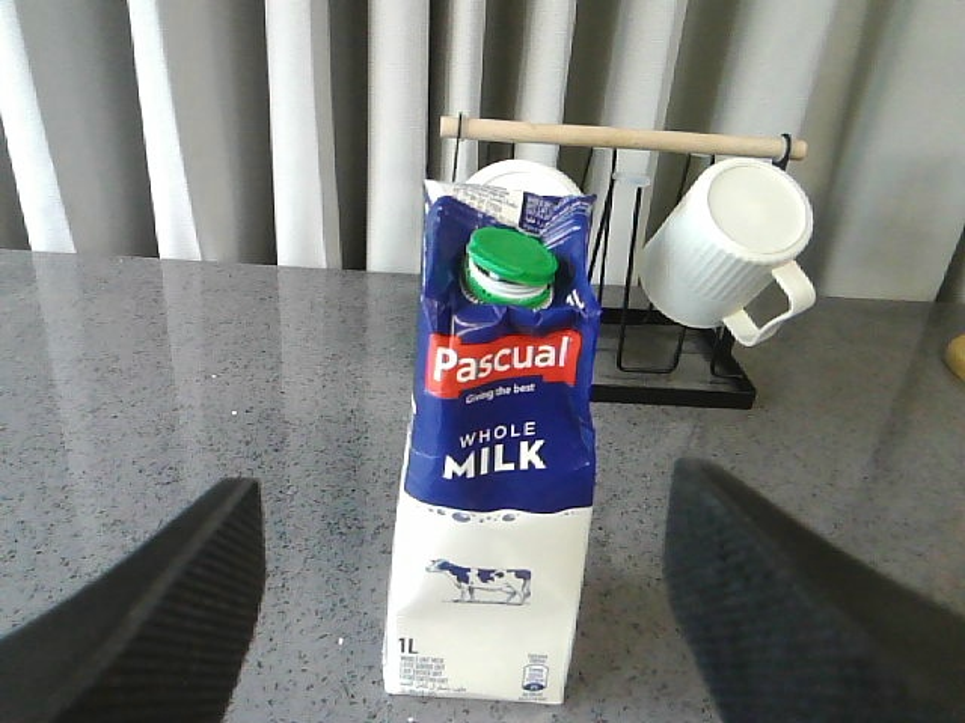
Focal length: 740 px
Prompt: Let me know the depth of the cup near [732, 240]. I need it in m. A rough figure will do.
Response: about 0.44 m

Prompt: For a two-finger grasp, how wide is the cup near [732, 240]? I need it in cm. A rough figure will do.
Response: about 10 cm

